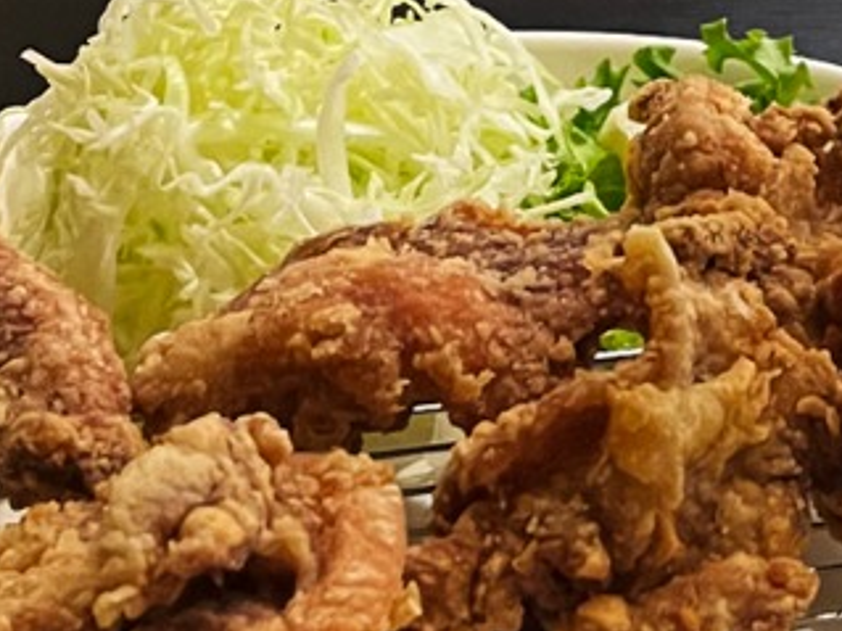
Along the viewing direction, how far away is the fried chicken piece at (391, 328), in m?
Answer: About 0.599 meters.
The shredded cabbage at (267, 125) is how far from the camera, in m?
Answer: Somewhere near 0.718 meters.
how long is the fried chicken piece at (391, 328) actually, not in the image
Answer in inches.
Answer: around 3.1 inches
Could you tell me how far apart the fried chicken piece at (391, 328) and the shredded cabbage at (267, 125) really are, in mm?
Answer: ~128 millimeters
